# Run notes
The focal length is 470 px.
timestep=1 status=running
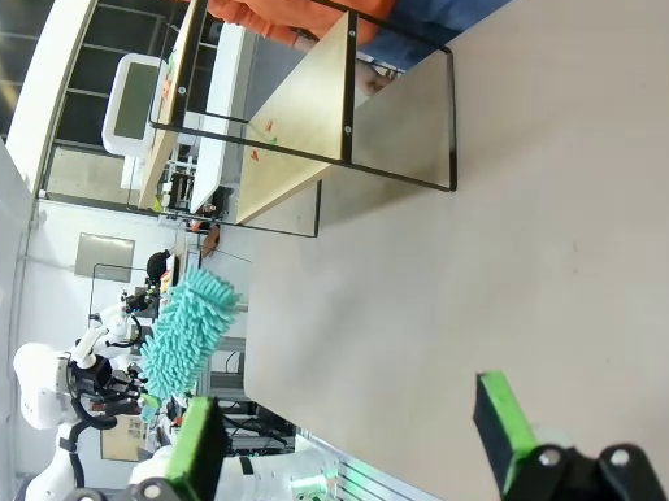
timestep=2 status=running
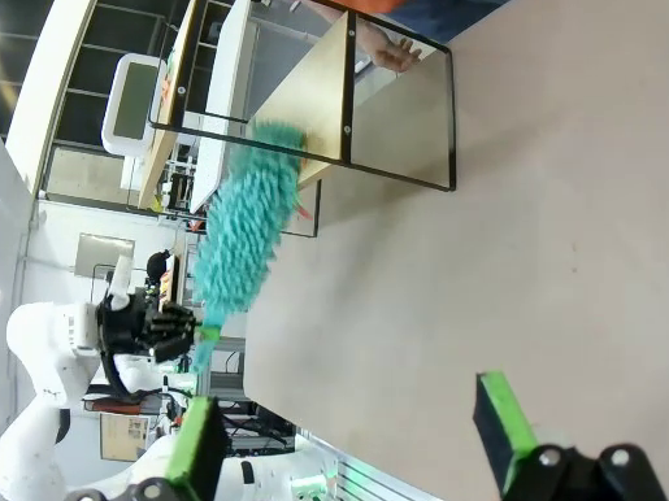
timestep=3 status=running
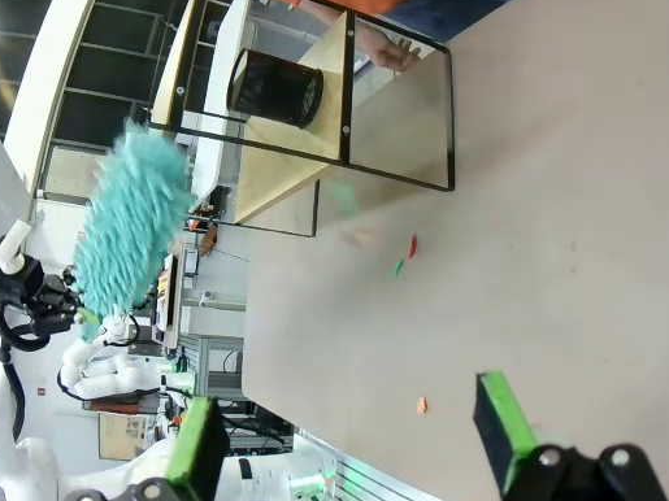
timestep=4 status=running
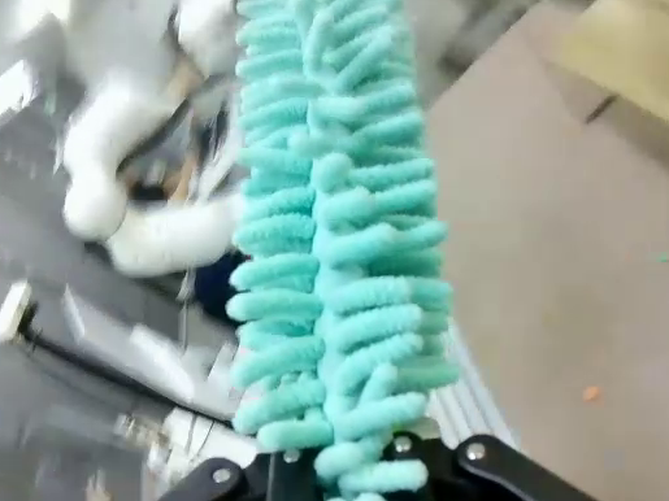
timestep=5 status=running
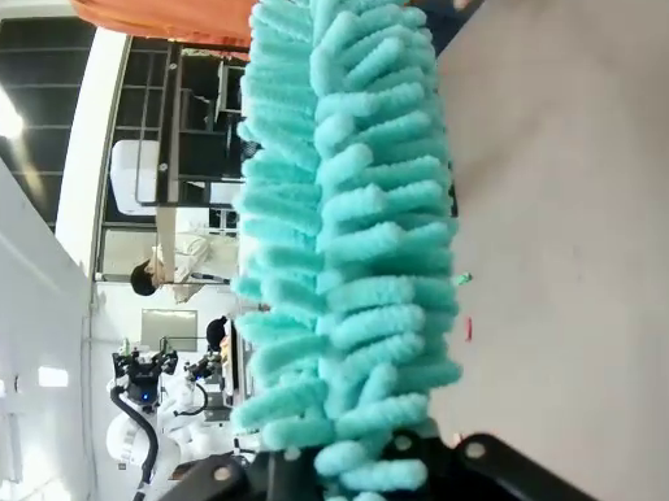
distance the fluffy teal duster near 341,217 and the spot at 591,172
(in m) Around 0.31 m.
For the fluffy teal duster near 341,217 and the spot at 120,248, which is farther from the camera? I'd go with the spot at 120,248.
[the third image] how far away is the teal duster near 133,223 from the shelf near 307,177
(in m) Roughly 0.21 m in a straight line.
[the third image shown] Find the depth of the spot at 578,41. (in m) I'd estimate 0.40 m.
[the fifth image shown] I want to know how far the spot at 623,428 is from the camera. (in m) 0.30 m, roughly.
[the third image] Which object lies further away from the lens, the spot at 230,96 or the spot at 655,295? The spot at 230,96 is the more distant one.
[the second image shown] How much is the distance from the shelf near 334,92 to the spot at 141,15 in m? That's roughly 5.77 m.
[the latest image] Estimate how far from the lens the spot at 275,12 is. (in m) About 0.15 m.
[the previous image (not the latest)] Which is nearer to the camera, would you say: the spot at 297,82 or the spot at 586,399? The spot at 297,82, it seems.
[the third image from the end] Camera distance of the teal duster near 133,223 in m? The teal duster near 133,223 sits about 0.50 m away.
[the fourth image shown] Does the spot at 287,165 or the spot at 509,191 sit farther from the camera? The spot at 509,191 is deeper.
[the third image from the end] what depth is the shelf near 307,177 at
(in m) Somewhere near 0.56 m.
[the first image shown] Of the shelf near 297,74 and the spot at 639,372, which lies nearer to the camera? The spot at 639,372 is the nearer one.
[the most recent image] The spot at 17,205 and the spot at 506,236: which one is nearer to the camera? The spot at 506,236.
